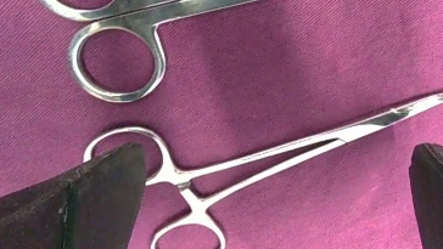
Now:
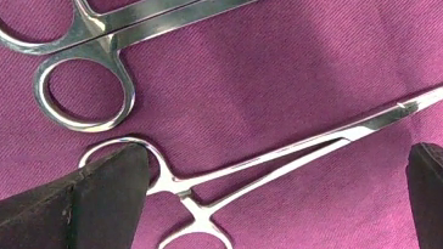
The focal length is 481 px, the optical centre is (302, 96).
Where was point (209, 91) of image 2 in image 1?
[234, 74]
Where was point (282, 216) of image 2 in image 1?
[284, 206]
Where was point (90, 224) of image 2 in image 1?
on the gripper
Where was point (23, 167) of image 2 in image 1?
[41, 131]
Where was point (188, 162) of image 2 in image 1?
[202, 142]
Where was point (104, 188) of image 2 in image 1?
on the gripper
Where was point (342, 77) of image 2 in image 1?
[359, 73]
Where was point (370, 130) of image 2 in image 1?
[378, 128]
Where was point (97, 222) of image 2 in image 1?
on the gripper
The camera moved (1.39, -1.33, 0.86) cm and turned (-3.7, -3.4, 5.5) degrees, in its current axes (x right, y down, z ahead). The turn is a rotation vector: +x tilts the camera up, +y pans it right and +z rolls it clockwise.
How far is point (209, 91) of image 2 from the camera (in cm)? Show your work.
In image 1: (234, 74)
Lens distortion: small
Corrected for the turn = (234, 74) rotated by (3.7, 3.4, -5.5) degrees = (259, 48)
Parallax in x = 259 - 209 = 50 px
Pixels from centre = 259 - 302 = -43 px
Depth = (focal length * move right - pixels from centre * move ahead) / parallax = (481 * 1.39 - (-43) * 0.86) / 50 = (668.59 - (-36.98)) / 50 = 705.57 / 50 = 14.1 cm
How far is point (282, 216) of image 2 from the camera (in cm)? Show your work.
In image 1: (284, 206)
Lens distortion: small
Corrected for the turn = (284, 206) rotated by (3.7, 3.4, -5.5) degrees = (322, 174)
Parallax in y = 174 - 216 = -42 px
Pixels from centre = 174 - 96 = 78 px
Depth = (focal length * move down - pixels from centre * move ahead) / parallax = (481 * (-1.33) - 78 * 0.86) / (-42) = (-639.73 - 67.08) / (-42) = -706.81 / (-42) = 16.8 cm
